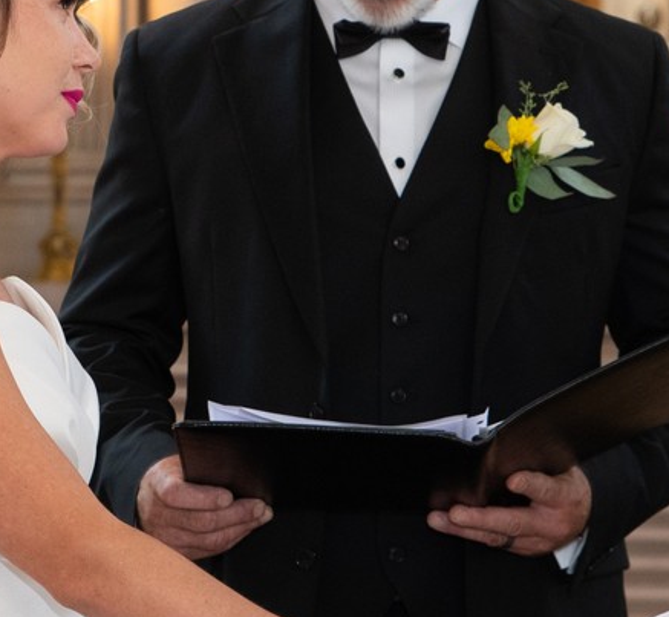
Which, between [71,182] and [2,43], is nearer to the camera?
[2,43]

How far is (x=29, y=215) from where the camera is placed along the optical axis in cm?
1390

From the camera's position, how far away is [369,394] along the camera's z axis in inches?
121

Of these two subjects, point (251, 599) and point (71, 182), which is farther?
point (71, 182)

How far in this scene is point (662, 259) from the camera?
3171mm

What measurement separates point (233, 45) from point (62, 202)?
10.3 metres

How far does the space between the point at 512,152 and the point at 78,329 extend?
2.40 feet

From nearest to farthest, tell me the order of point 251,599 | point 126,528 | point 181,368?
point 126,528 < point 251,599 < point 181,368

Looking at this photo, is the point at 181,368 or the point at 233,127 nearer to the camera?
the point at 233,127

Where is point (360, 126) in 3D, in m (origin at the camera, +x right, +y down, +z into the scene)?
(0.04, -0.29, 3.19)

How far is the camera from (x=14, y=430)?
7.81 feet

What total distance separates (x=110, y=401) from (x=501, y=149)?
2.34 ft

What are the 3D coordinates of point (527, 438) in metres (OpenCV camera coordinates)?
(0.25, 0.17, 2.57)

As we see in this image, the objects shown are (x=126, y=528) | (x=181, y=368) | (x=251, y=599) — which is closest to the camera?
(x=126, y=528)

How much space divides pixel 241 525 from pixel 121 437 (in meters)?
0.37

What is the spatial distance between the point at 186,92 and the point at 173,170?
5.4 inches

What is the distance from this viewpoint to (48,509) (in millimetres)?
2390

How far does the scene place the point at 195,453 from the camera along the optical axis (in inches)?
101

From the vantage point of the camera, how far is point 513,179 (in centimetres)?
311

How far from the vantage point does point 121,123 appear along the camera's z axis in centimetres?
324

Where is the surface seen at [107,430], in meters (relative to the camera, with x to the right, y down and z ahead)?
(-0.35, 0.19, 3.13)

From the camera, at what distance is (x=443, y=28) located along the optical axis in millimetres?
3195

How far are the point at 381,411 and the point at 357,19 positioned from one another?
63 cm
